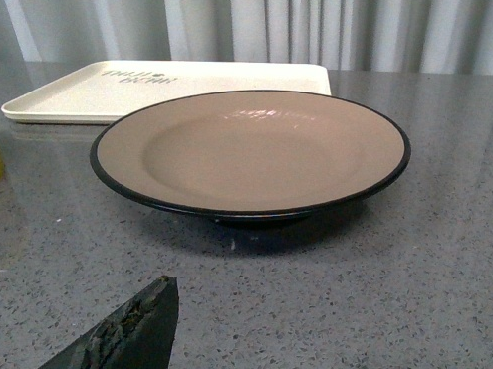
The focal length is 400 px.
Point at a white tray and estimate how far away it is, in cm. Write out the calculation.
Pixel: (129, 86)
Edge pixels: (2, 105), (316, 64)
Size in pixels = √((316 - 2)² + (105 - 64)²) = 317 px
Real size ≈ 43.7 cm
Distance from the camera = focal length · real size / size in pixels = 400 · 43.7 / 317 = 55.1 cm
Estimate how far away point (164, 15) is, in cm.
68.8
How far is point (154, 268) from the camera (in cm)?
24.1
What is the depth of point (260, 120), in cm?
37.4
